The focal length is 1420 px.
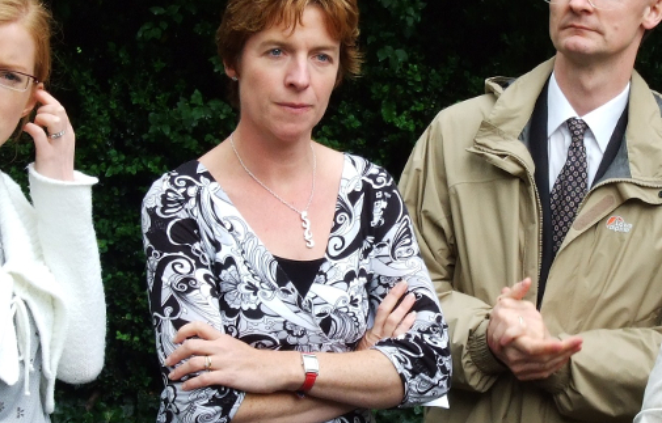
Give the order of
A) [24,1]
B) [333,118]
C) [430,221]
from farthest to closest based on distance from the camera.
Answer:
[333,118], [430,221], [24,1]

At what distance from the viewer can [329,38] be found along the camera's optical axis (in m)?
2.81

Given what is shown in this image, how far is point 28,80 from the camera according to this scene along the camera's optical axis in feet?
8.35

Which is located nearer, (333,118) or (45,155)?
(45,155)

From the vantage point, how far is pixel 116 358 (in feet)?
26.8

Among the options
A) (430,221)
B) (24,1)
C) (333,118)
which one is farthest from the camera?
(333,118)

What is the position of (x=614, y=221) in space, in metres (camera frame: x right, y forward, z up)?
(0.60, 2.99, -0.02)

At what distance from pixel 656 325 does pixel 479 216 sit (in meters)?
0.46

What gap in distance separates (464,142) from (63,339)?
1046 millimetres

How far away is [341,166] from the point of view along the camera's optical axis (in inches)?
114

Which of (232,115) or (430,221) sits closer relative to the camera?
(430,221)

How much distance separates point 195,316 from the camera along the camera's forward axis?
8.55 ft

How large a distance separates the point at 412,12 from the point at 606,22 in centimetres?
454

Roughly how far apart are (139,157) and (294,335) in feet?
17.9

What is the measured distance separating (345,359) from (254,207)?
348mm

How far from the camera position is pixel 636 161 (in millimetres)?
3026

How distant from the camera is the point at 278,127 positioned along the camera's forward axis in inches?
109

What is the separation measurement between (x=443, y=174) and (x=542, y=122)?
9.8 inches

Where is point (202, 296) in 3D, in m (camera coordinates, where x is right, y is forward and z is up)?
(-0.23, 2.61, -0.16)

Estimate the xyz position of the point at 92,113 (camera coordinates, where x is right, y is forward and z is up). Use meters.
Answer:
(-1.31, 7.99, 0.54)

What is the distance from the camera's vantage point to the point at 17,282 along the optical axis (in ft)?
8.27

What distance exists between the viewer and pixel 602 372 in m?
2.86

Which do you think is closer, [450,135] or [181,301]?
[181,301]
